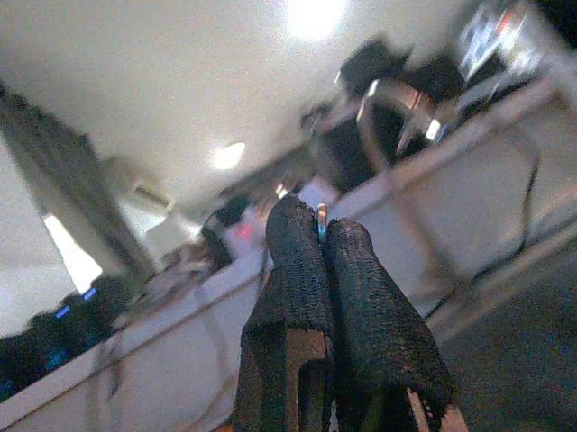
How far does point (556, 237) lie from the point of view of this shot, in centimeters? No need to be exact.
I'd say 58 cm.
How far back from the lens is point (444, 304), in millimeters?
574 mm, roughly.
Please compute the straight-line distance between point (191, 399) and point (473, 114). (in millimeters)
It's about 654 mm.
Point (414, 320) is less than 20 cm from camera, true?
yes
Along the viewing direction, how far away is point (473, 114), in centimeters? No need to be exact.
Maybe 61 cm.
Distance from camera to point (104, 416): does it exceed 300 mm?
yes
